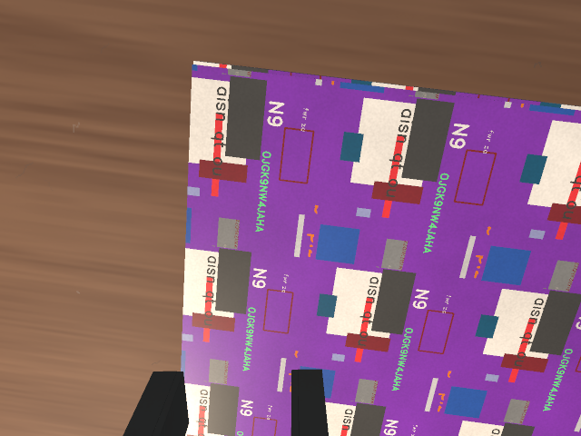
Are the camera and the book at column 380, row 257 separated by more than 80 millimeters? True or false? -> true
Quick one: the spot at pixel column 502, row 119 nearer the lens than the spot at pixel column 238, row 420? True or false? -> true
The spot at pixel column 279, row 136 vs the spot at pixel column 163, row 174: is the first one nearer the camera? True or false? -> true
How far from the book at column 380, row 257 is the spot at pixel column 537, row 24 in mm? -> 86
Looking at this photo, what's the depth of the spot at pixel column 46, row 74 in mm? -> 149
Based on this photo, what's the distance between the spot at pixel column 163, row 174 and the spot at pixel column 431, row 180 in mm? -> 91
